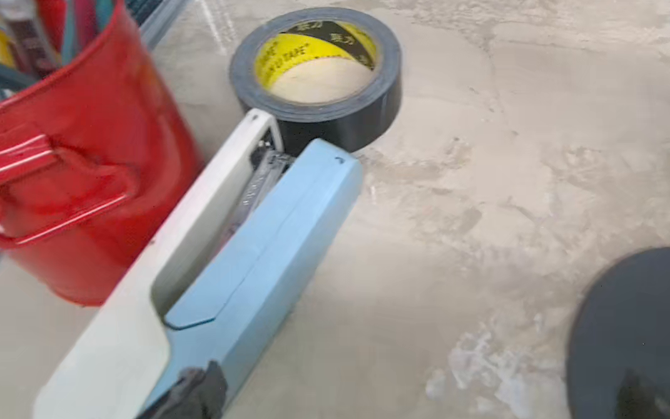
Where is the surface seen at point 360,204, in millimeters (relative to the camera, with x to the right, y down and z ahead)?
(15, -3, 234)

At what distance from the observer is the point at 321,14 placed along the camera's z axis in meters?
0.278

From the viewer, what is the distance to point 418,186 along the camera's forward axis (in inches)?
9.19

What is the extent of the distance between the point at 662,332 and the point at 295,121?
7.83 inches

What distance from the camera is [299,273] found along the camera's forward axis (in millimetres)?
195

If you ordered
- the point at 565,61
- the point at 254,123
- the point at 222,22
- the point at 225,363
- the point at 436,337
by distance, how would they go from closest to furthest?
1. the point at 225,363
2. the point at 436,337
3. the point at 254,123
4. the point at 565,61
5. the point at 222,22

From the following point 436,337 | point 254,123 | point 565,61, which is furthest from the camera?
point 565,61

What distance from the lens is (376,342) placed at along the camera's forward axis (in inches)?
7.71

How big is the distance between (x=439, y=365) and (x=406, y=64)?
0.188m

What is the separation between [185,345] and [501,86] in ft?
0.730

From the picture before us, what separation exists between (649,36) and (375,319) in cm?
28.3

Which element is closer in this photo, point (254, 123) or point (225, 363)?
point (225, 363)

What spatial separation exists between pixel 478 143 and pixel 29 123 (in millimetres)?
202

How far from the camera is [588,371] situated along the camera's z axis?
170mm

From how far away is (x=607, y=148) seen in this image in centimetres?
22.5

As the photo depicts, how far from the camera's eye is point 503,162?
0.763 feet

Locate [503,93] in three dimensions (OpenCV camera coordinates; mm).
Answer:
(112, -72, 260)

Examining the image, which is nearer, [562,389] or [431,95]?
[562,389]

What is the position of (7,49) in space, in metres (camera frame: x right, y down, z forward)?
(-0.104, -0.050, 0.153)

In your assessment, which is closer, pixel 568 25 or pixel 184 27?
pixel 568 25

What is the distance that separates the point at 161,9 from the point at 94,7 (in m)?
0.244

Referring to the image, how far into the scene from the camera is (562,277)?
194 millimetres

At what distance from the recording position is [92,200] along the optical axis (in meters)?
0.170
